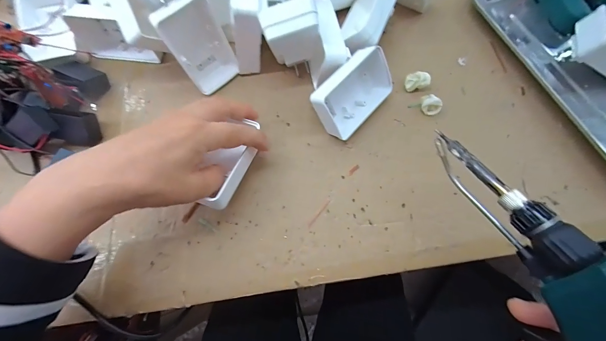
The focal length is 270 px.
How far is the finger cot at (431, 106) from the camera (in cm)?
29.5
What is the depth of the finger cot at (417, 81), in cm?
30.6
